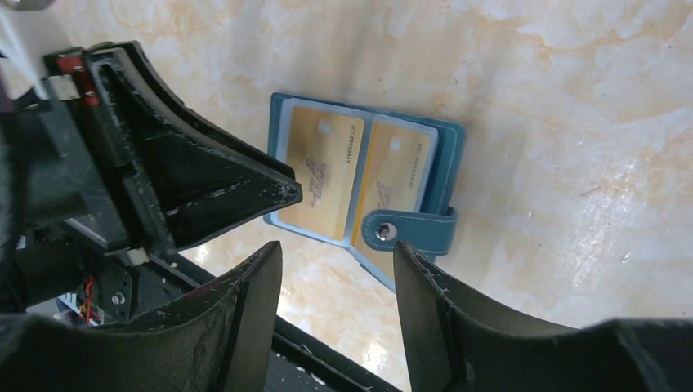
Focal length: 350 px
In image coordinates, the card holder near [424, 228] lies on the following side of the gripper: right.
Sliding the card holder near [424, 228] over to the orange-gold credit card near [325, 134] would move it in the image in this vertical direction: up.
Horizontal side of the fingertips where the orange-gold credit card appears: left
